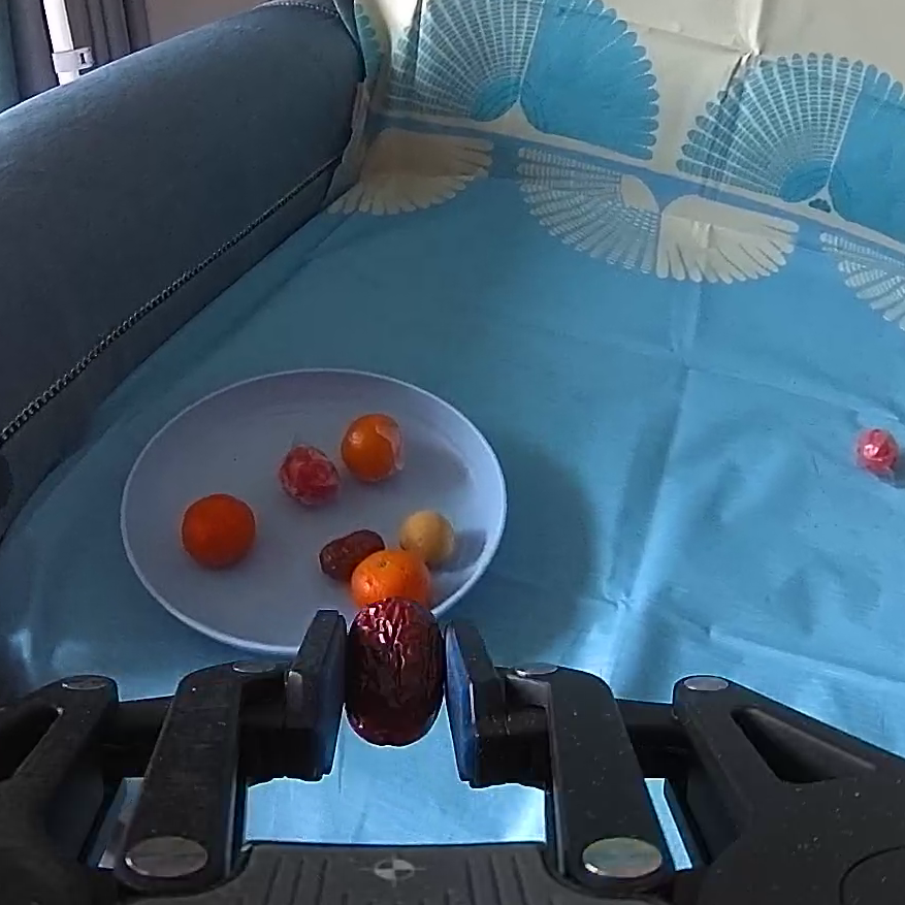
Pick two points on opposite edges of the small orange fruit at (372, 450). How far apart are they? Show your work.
Real size ≈ 3.7 cm
Edges: (372, 414), (372, 482)
Apparent size = 482 − 414 = 68 px
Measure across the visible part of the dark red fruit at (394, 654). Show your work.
Real size ≈ 2.5 cm
Edges: (394, 599), (394, 745)
Apparent size = 745 − 599 = 146 px
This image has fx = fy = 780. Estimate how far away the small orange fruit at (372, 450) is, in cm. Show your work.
Depth = focal length × real size / apparent size = 780 × 3.7 / 68 = 42.4 cm
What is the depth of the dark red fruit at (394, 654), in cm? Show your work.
Depth = focal length × real size / apparent size = 780 × 2.5 / 146 = 13.4 cm
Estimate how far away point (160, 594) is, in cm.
34.4
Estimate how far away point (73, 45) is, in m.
0.79
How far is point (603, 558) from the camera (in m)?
0.39
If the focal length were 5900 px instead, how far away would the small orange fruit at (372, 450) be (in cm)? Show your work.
Depth = focal length × real size / apparent size = 5900 × 3.7 / 68 = 321.0 cm
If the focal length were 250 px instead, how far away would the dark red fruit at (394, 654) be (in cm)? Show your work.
Depth = focal length × real size / apparent size = 250 × 2.5 / 146 = 4.3 cm
